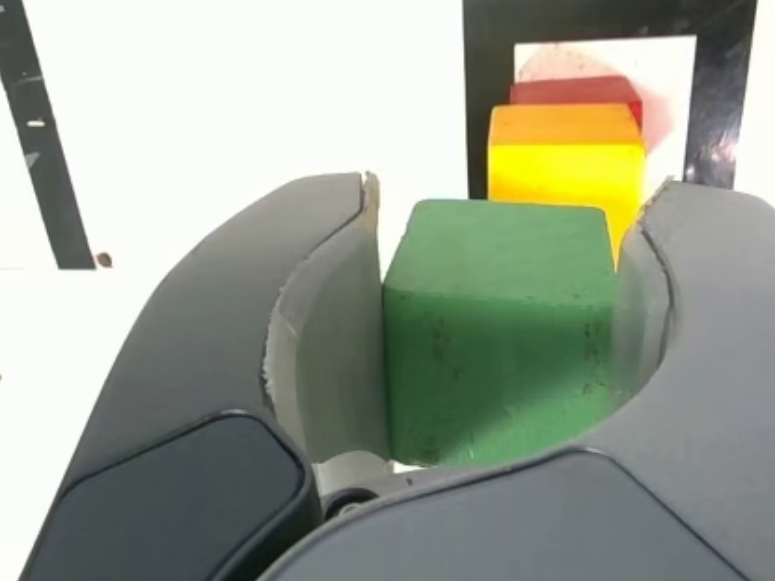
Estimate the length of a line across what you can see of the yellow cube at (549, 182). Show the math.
True size ≈ 4.0 cm
Endpoints: (489, 182), (641, 182)
Apparent size = 641 - 489 = 152 px
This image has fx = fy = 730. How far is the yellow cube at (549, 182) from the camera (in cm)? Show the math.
Distance from the camera = focal length × true size / apparent size = 730 × 4.0 / 152 = 19.2 cm
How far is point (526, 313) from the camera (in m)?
0.12
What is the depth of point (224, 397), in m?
0.08
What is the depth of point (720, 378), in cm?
6.8
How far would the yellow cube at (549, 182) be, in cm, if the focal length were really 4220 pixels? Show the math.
Distance from the camera = focal length × true size / apparent size = 4220 × 4.0 / 152 = 111.1 cm
